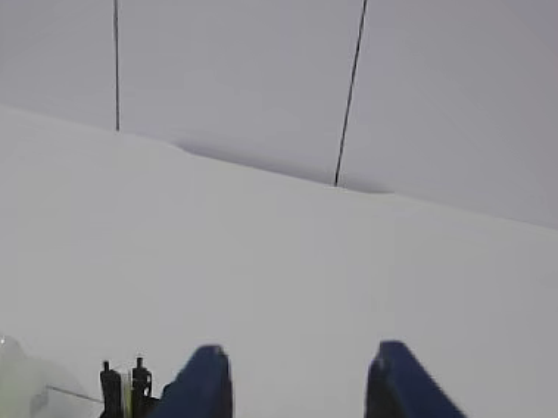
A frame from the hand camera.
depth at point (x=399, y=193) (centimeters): 116.5
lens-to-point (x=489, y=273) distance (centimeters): 99.1
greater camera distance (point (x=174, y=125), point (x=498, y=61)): point (x=174, y=125)
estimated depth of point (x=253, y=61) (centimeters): 112.9
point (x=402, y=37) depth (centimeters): 104.0
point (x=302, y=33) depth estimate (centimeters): 108.1
